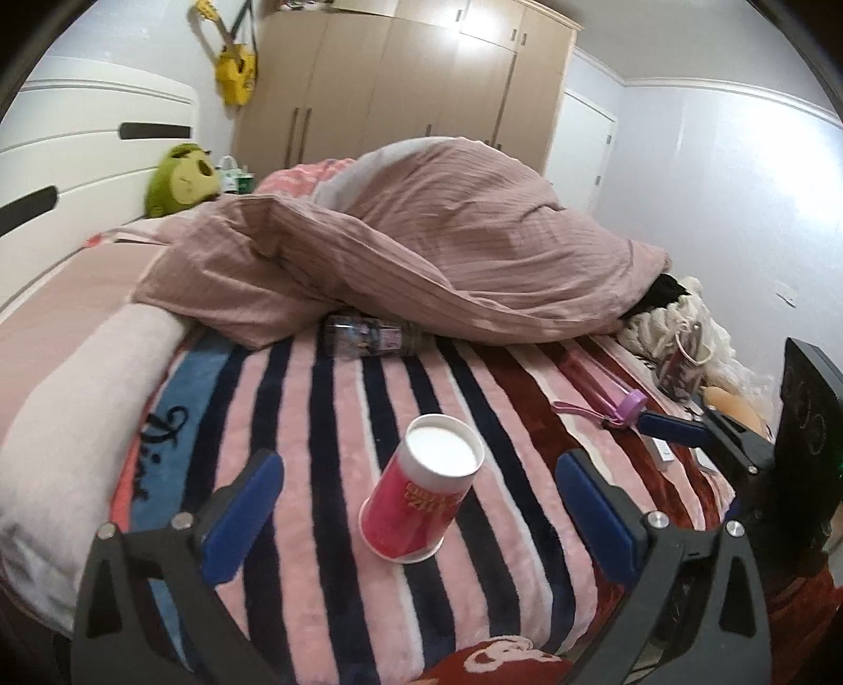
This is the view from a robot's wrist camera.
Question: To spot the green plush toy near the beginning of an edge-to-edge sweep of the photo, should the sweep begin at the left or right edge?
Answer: left

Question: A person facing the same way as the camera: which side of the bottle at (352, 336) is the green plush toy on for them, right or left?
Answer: left

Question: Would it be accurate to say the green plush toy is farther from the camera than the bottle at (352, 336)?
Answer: yes

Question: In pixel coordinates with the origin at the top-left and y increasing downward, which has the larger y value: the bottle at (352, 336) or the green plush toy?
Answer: the bottle

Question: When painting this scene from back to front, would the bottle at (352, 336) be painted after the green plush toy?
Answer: yes

